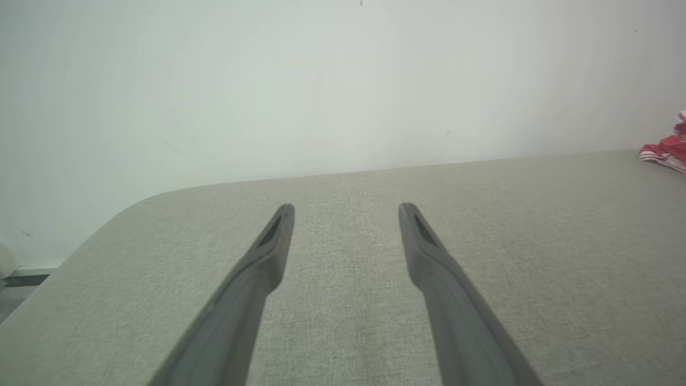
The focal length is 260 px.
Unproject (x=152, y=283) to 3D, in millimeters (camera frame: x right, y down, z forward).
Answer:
(-187, 78, 251)

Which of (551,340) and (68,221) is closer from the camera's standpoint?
(551,340)

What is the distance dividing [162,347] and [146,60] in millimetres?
517

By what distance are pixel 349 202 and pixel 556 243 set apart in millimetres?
225

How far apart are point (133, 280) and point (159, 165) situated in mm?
397

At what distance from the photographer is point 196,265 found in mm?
265

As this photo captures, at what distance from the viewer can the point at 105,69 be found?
468mm

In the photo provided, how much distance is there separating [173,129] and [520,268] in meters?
0.629

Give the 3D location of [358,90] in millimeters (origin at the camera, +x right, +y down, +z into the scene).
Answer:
(33, -228, 521)

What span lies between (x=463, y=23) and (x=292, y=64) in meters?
0.328

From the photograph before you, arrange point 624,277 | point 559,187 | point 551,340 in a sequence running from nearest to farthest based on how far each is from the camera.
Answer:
point 551,340
point 624,277
point 559,187

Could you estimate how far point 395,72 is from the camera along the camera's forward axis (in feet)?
1.667

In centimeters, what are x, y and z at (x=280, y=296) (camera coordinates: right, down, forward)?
(-5.4, 7.9, 22.5)

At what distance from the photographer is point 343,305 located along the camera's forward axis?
214 mm

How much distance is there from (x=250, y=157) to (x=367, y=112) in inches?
10.68

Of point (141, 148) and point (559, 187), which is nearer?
point (559, 187)

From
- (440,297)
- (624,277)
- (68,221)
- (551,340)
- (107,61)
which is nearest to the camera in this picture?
(440,297)

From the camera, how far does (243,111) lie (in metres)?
0.524

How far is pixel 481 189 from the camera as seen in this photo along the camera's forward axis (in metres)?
0.347

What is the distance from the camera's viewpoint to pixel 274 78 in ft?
1.635

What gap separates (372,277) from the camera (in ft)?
0.769

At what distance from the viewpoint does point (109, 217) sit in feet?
2.039

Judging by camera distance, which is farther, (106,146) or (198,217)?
(106,146)
